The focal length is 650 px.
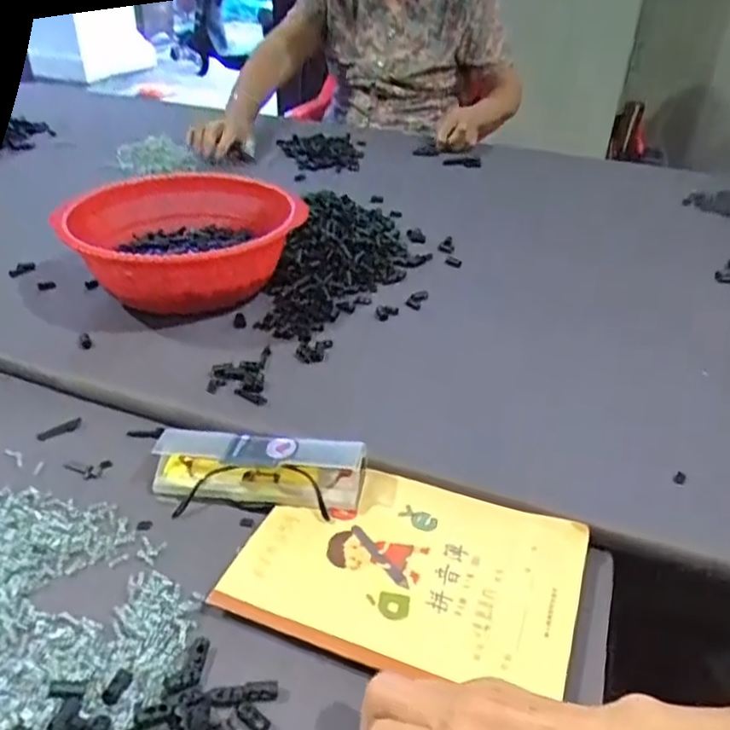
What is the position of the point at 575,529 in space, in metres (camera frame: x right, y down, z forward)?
(0.141, 0.110, 0.435)

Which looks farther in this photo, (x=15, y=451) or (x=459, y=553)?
(x=15, y=451)

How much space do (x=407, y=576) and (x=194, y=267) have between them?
33.7 centimetres

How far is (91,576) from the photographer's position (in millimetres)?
423

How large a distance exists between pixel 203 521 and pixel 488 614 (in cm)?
20.8

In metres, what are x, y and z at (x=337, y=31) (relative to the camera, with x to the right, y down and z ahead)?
(-0.062, -0.744, 1.452)

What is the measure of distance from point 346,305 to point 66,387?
0.286m

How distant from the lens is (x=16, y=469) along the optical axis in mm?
504

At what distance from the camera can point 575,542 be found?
0.428m

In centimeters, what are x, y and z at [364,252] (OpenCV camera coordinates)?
(-0.1, -13.3, 77.0)

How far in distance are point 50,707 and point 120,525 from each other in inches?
5.45

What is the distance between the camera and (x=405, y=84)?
144.4 cm

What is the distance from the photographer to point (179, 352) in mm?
614

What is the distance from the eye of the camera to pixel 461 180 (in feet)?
3.719

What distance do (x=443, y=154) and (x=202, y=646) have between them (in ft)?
3.231

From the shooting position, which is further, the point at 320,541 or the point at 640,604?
the point at 640,604

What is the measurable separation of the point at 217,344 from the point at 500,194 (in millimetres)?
693

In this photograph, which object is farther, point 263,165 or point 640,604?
point 263,165

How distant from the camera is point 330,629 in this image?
15.05 inches

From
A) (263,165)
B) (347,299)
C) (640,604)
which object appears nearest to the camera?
(640,604)

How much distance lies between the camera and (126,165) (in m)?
1.105

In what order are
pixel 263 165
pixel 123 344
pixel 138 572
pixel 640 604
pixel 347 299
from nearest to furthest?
pixel 138 572
pixel 640 604
pixel 123 344
pixel 347 299
pixel 263 165

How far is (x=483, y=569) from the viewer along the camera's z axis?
0.420m
